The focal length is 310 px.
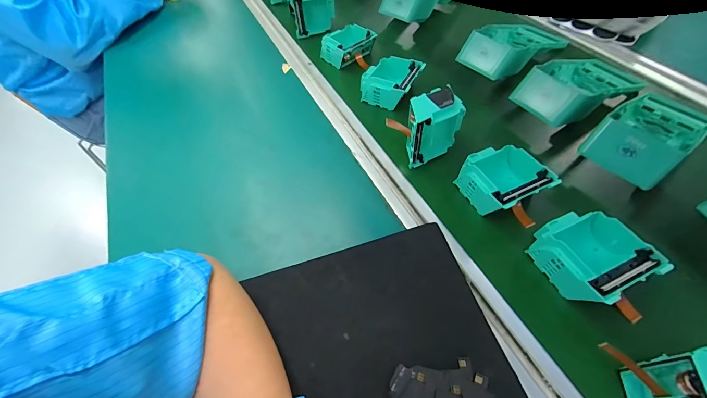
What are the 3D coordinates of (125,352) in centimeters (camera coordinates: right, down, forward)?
(-12.5, 8.4, 17.0)

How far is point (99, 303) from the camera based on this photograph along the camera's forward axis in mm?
175

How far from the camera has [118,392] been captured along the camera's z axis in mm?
159

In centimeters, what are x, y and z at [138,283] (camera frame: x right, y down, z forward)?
(-13.8, 5.4, 19.9)

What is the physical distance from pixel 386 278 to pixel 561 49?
500 millimetres

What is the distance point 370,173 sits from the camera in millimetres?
388

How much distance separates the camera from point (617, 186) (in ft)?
1.207

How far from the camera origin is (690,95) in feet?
1.435

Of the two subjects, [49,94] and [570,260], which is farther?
[49,94]

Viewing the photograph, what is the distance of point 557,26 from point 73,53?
2.949 feet

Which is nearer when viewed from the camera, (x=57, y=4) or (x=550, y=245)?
(x=550, y=245)

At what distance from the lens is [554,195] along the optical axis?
36.7 centimetres

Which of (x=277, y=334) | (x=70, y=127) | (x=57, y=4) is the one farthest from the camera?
(x=70, y=127)

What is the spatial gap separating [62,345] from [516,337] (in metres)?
0.308

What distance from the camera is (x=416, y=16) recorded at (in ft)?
1.892

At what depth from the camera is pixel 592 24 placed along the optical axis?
1.739 feet

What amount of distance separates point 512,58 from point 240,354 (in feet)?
1.597

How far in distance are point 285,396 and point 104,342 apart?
0.382 ft

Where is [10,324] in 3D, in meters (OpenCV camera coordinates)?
(-0.157, 0.058, 0.142)

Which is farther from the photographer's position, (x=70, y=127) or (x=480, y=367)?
(x=70, y=127)

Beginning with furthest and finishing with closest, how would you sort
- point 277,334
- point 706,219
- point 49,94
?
point 49,94
point 706,219
point 277,334

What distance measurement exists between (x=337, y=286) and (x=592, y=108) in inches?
15.37

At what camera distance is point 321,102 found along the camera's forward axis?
1.550 feet
